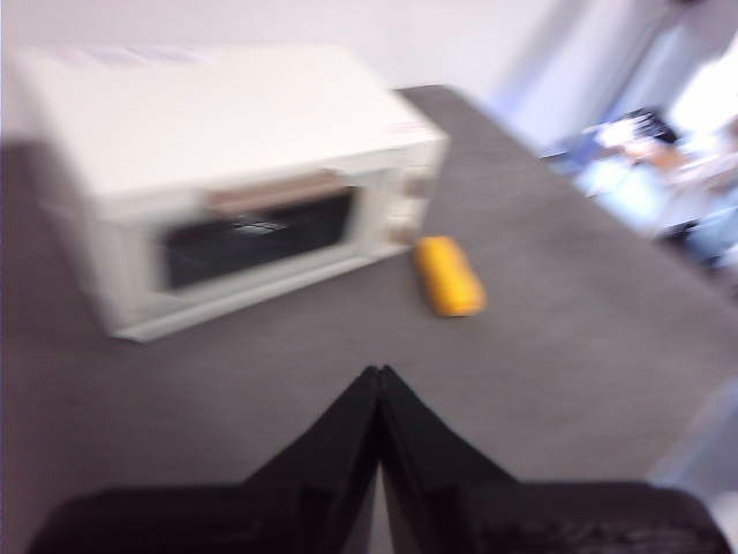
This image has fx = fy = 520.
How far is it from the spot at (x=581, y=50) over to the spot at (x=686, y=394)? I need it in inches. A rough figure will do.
46
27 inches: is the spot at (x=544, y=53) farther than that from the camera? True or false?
true
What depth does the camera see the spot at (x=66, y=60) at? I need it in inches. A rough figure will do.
20
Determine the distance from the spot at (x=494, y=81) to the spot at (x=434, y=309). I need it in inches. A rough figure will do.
35
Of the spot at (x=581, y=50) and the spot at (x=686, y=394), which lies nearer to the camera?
spot at (x=686, y=394)
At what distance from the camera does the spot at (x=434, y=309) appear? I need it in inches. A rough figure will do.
27
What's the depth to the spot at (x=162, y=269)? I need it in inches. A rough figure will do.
19
